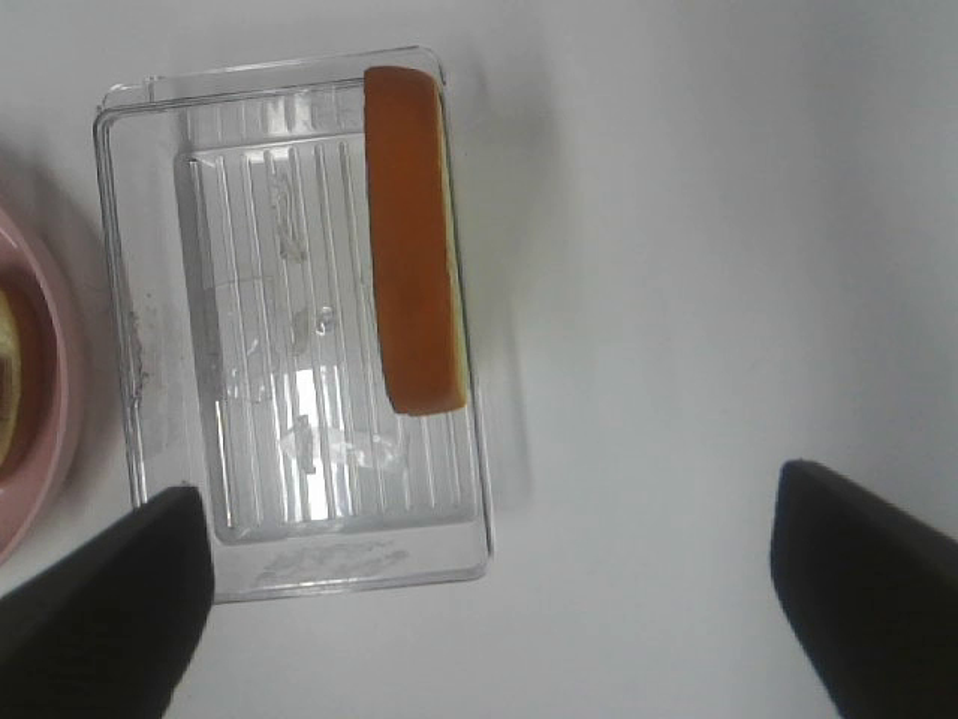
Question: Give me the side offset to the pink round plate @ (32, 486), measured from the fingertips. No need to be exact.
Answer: left 0.19 m

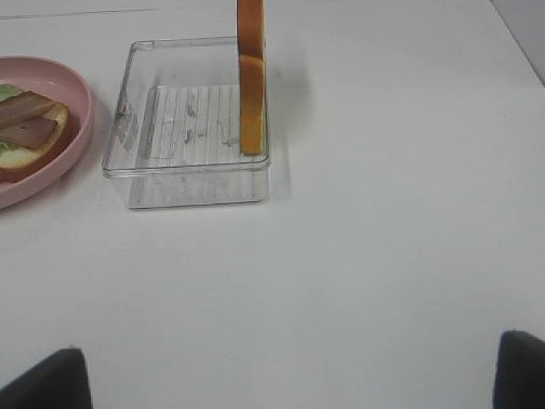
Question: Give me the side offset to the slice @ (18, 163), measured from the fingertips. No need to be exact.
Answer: left 0.22 m

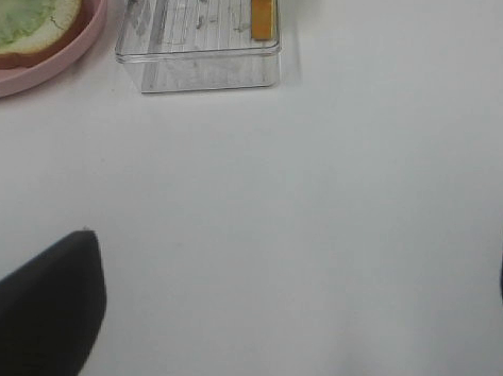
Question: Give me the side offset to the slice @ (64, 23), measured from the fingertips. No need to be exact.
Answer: left 0.20 m

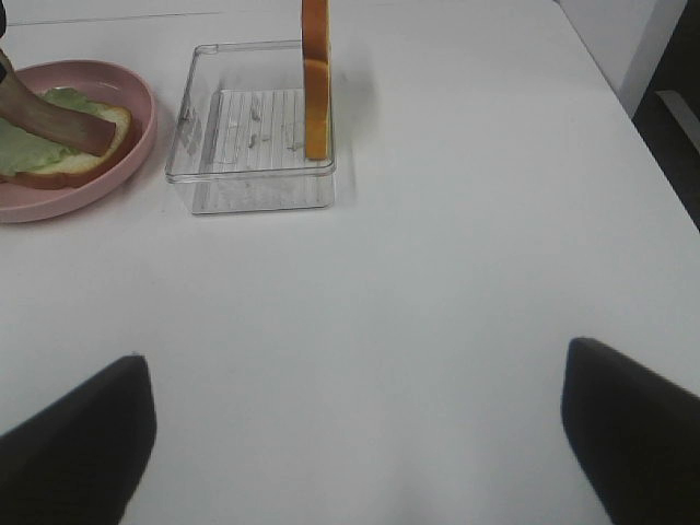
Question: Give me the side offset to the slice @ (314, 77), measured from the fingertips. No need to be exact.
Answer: left 0.02 m

